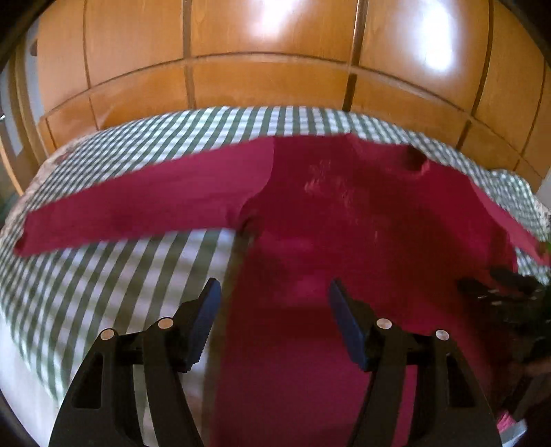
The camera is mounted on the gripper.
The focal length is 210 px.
what depth is pixel [190, 323] at
Measure in inches. Round it. It's 3 inches away.
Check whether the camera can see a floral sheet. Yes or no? no
Nearer to camera: pixel [272, 133], or pixel [110, 265]? Pixel [110, 265], I think.
For this image, is the green-checked cloth at [103, 261] less than 10 inches away from the camera? Yes or no? yes
